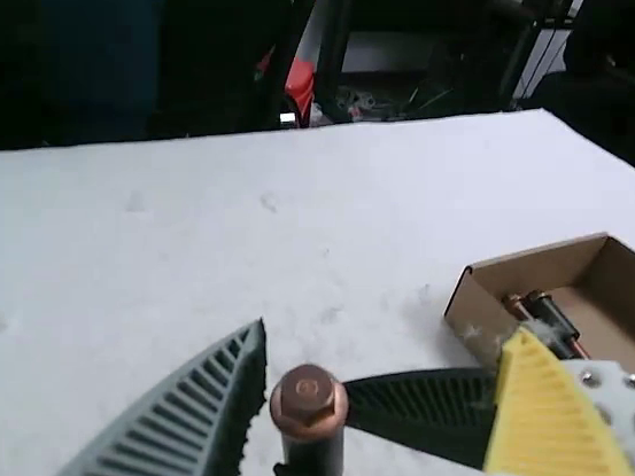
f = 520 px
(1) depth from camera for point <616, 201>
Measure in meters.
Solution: Around 0.584 m
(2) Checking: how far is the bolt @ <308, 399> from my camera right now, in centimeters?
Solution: Around 13.6 cm
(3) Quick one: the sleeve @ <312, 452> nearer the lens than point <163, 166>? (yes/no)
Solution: Yes
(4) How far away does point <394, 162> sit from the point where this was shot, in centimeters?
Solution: Around 56.8 cm
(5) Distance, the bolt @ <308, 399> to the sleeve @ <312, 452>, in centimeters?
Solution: Around 1.6 cm
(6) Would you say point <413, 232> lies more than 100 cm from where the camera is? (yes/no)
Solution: No
